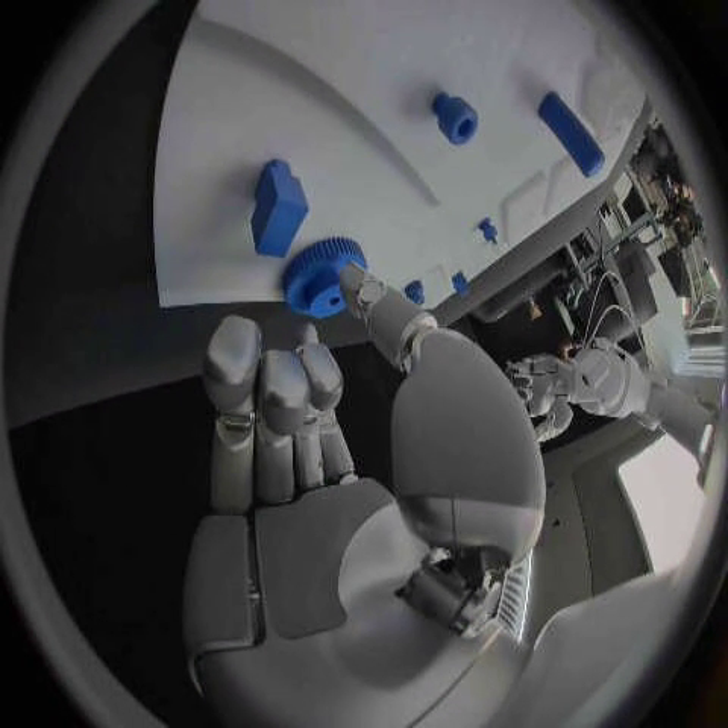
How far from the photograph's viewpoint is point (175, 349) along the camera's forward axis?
12.7 cm

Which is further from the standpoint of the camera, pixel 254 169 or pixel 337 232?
pixel 337 232

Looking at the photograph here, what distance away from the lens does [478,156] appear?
3.35 inches

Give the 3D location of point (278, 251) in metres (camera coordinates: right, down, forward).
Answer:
(-0.030, -0.033, 0.069)

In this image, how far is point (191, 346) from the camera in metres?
0.138

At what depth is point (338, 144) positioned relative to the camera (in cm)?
6.5

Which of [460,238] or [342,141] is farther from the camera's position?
[460,238]

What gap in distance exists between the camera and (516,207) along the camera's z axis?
0.452 feet

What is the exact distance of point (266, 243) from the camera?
63 mm

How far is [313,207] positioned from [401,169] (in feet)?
0.159

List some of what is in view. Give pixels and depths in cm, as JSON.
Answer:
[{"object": "blue block", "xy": [278, 205], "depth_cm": 5.3}, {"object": "gear", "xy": [319, 276], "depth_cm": 11.8}]

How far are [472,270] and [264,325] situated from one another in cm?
29.7

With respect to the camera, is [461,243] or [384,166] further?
[461,243]

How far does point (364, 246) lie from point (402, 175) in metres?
0.050

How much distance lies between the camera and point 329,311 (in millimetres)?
146

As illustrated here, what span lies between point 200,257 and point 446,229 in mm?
179

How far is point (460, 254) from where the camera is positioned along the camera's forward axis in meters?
0.207

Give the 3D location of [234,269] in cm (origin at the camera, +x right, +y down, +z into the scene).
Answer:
(-6.9, -4.1, 9.7)
